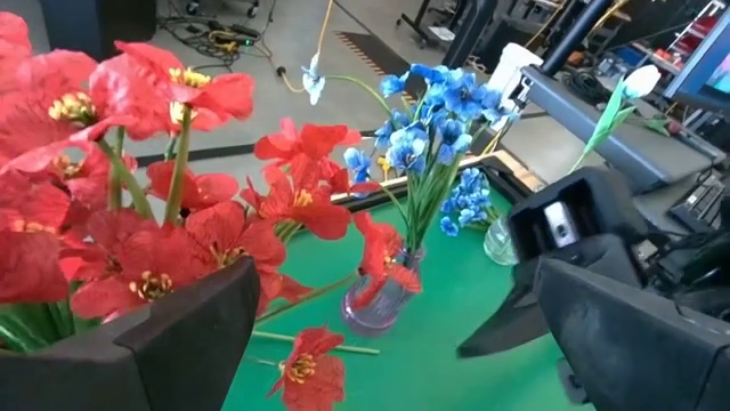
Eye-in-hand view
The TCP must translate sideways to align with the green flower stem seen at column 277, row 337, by 0.10 meters to the left.
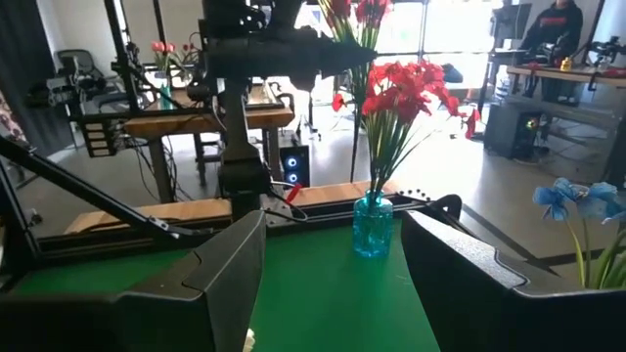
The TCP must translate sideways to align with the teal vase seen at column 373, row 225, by 0.09 meters to the right.
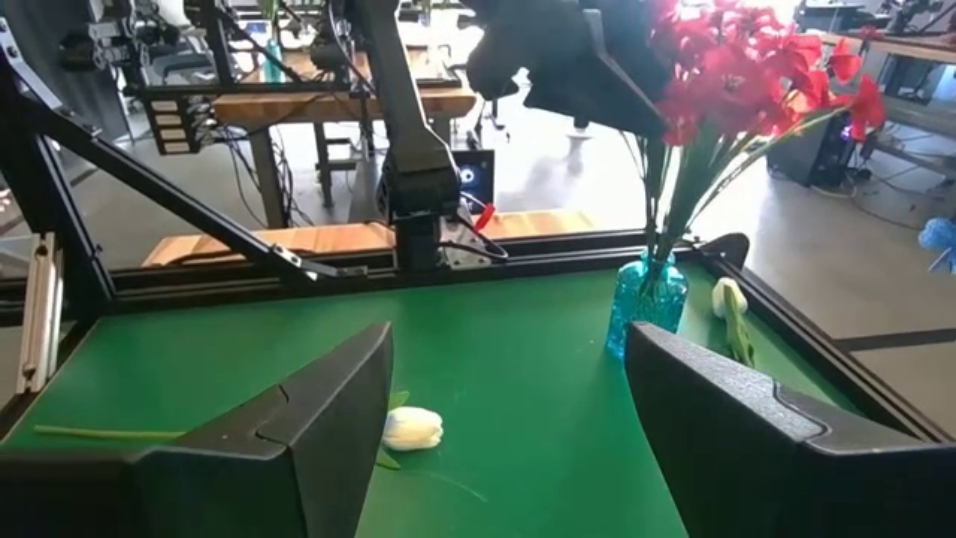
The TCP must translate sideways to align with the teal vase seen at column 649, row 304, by 0.15 meters to the right.
